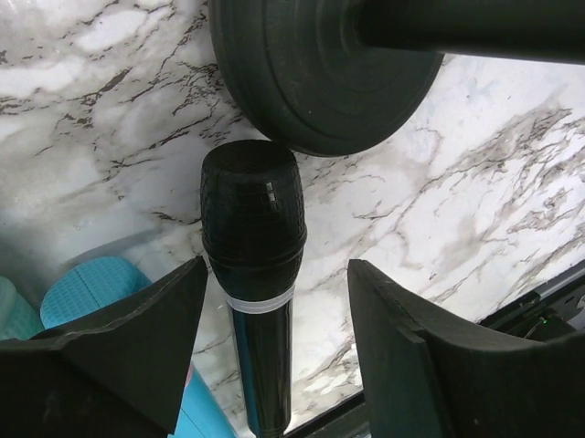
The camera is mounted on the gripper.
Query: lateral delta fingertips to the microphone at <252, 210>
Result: Estimate: 0.9 cm to the left.
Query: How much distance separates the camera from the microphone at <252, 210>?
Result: Roughly 12.8 cm.
